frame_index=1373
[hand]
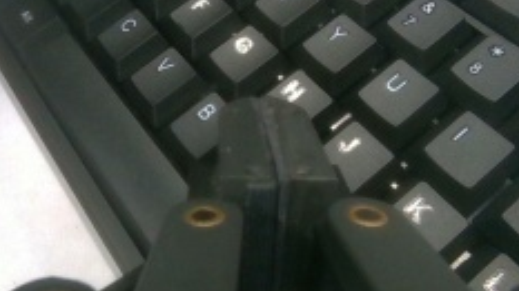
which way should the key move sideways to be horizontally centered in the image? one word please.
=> left
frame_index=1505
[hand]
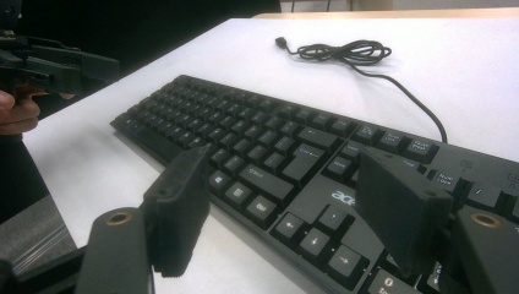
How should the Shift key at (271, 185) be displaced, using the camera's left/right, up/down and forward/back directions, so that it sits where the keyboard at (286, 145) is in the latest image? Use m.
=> right by 0.014 metres; up by 0.029 metres; forward by 0.025 metres
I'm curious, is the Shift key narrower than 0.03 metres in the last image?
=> yep
